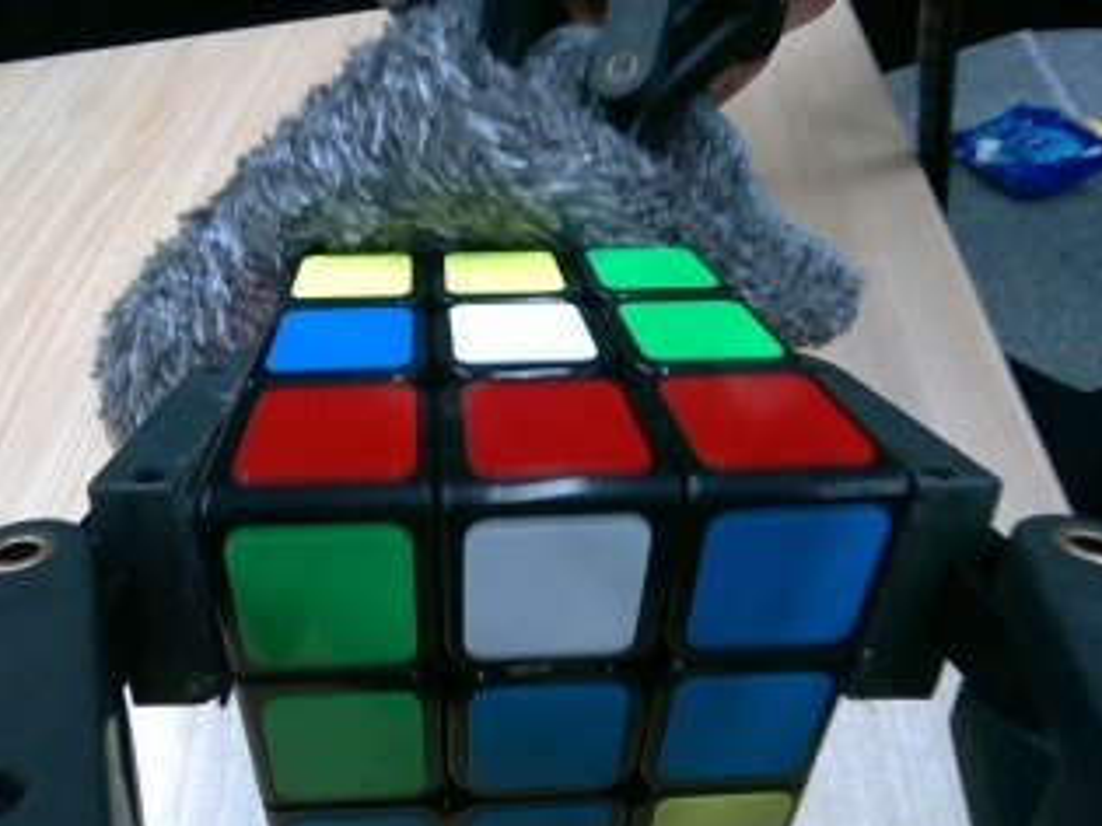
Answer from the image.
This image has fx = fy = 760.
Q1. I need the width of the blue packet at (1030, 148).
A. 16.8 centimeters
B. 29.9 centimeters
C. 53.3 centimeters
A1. A. 16.8 centimeters

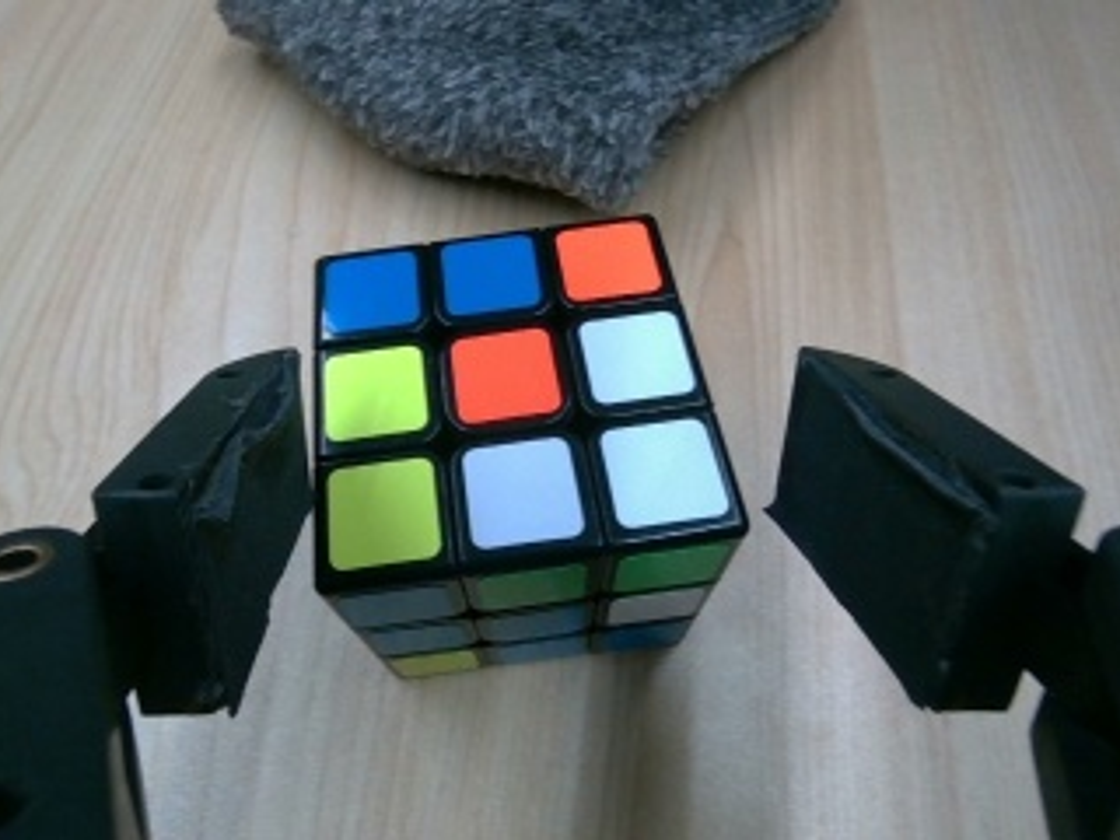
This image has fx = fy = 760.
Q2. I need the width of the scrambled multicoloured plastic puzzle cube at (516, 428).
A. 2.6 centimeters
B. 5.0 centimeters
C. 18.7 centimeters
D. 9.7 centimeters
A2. B. 5.0 centimeters

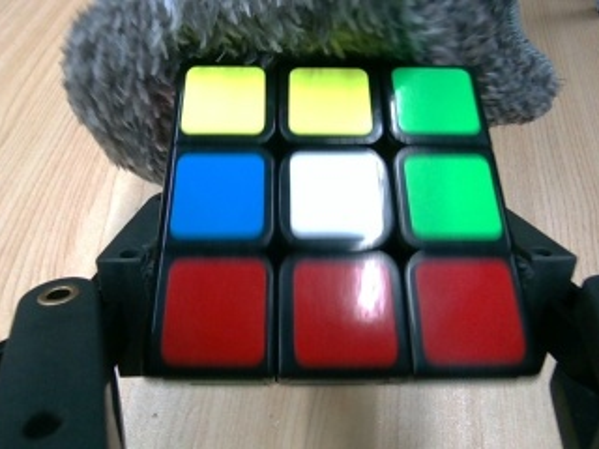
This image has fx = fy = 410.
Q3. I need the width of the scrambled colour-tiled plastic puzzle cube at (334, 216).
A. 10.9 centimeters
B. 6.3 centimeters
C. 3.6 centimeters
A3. B. 6.3 centimeters

